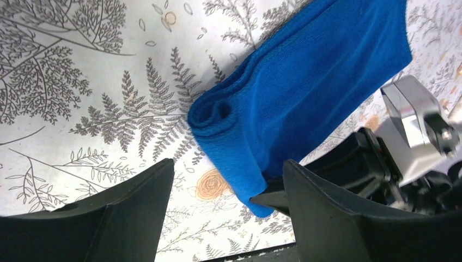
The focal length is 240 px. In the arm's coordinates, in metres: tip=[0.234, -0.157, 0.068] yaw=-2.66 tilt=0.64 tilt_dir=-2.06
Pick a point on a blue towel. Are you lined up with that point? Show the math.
Blue towel: at (265, 117)
Going straight down, the gripper lands at: (197, 133)
Gap right in the image ≈ 0.074 m
Gap up in the image ≈ -0.008 m (measured parallel to the ground, though from here the point appears above the landing spot)
Image right, in the arm's axes = (cos(yaw), sin(yaw)) = (cos(-2.66), sin(-2.66)) = (-0.886, -0.463)
Image up, in the arm's axes = (-sin(yaw), cos(yaw)) = (0.463, -0.886)
Move = gap right · image right + gap up · image up = 0.074 · (-0.886, -0.463) + (-0.008) · (0.463, -0.886) = (-0.069, -0.027) m
New position = tip + move = (0.234, -0.157) + (-0.069, -0.027) = (0.165, -0.184) m
Distance to move = √((-0.069)² + (-0.027)²) = 0.074 m
Lined up (within 0.02 m)? 0.074 ≥ 0.02, so no
